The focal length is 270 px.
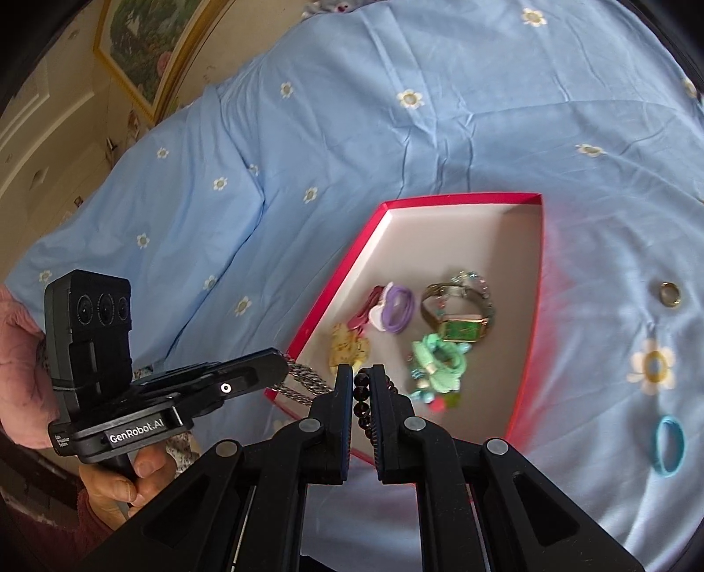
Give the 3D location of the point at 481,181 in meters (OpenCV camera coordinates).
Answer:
(0.167, -0.163, 0.313)

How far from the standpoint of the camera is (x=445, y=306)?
239mm

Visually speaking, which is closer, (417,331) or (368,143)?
(417,331)

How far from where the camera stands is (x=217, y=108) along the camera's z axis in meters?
0.666

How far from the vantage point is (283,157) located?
0.646 meters

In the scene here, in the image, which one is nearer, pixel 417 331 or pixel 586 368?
pixel 586 368

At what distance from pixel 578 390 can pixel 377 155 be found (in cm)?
51.4

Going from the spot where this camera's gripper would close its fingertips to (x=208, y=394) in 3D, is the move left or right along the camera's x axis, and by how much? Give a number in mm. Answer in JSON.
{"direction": "left", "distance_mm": 80}

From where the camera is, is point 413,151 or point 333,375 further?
point 413,151

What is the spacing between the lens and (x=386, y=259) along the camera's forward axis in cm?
32.2

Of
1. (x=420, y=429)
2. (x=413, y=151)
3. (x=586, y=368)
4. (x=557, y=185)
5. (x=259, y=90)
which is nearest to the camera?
(x=420, y=429)

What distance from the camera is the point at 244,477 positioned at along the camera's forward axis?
63 millimetres

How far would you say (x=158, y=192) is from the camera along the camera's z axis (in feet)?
2.080

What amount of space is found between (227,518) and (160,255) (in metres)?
0.794

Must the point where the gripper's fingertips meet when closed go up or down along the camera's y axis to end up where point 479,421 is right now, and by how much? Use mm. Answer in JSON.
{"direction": "down", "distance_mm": 46}

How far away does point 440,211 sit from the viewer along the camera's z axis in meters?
0.314

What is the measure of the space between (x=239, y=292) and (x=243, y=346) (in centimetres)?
17.5

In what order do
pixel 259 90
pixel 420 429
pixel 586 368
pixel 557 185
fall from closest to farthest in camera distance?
pixel 420 429 < pixel 586 368 < pixel 557 185 < pixel 259 90

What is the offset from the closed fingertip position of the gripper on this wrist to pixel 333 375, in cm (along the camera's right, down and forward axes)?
(-2.4, 3.3, 12.2)

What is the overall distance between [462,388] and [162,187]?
3.092ft

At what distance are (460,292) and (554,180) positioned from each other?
20.1 centimetres

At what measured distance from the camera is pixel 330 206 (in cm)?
53.5

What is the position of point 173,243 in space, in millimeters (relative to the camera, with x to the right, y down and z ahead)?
(-528, -168, 636)

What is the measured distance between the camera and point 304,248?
479mm

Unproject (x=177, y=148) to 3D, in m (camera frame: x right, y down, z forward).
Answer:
(-0.617, -0.526, 0.665)

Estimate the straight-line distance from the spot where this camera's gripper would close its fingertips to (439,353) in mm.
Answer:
91

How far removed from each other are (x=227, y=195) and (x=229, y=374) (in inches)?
29.94
